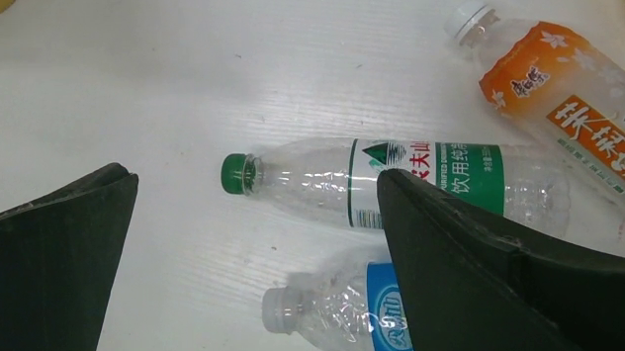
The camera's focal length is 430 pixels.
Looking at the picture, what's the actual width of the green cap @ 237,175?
Roughly 1.0 inches.

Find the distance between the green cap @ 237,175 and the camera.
12.7 inches or so.

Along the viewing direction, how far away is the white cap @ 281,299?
It's roughly 12.0 inches from the lens.

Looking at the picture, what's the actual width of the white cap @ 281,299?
Somewhere near 1.0 inches.

